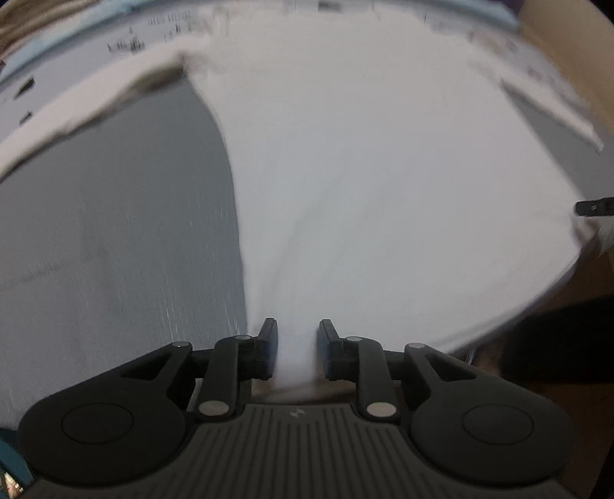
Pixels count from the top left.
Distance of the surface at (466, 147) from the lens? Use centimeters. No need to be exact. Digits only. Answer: 22
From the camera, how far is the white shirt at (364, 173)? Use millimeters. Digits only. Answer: 192
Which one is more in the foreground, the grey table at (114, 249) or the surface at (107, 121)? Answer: grey table at (114, 249)
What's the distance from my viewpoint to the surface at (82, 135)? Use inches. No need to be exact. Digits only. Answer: 7
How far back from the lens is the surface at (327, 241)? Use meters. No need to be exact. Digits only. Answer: 0.17
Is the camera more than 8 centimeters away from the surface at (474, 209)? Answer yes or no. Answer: yes
